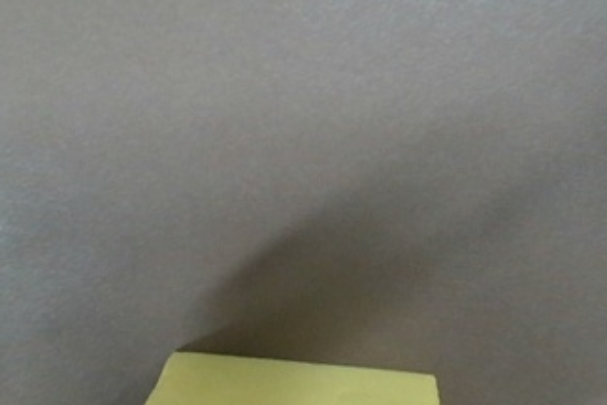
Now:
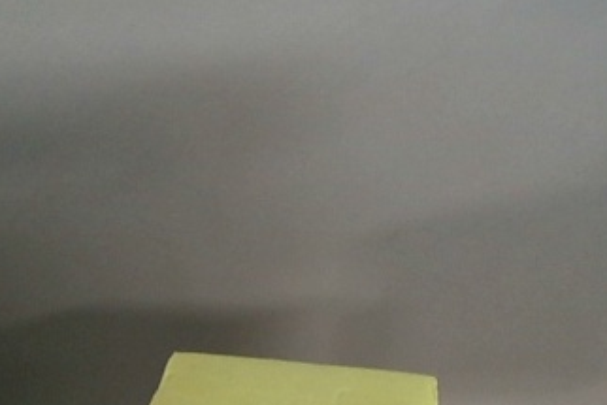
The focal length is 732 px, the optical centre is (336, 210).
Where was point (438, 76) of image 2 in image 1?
[253, 319]
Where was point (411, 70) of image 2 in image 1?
[216, 325]
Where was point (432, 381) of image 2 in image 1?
moved
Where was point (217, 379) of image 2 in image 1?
moved
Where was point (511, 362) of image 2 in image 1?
out of view
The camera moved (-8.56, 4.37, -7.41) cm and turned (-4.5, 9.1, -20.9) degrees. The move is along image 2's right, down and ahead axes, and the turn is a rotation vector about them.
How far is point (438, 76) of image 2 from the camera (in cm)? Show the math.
In image 1: (253, 319)
Lens distortion: small
Corrected for the turn = (253, 319) rotated by (4.5, -9.1, 20.9) degrees = (111, 206)
Parallax in x = 111 - 438 = -327 px
Pixels from centre = 111 - 336 = -225 px
Depth = (focal length × move right - pixels from centre × move ahead) / parallax = (732 × (-8.56) - (-225) × (-7.41)) / (-327) = (-6265.92 - 1667.25) / (-327) = -7933.17 / (-327) = 24.3 cm
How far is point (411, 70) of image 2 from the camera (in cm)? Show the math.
In image 1: (216, 325)
Lens distortion: small
Corrected for the turn = (216, 325) rotated by (4.5, -9.1, 20.9) degrees = (72, 198)
Parallax in x = 72 - 411 = -339 px
Pixels from centre = 72 - 336 = -264 px
Depth = (focal length × move right - pixels from centre × move ahead) / parallax = (732 × (-8.56) - (-264) × (-7.41)) / (-339) = (-6265.92 - 1956.24) / (-339) = -8222.16 / (-339) = 24.3 cm
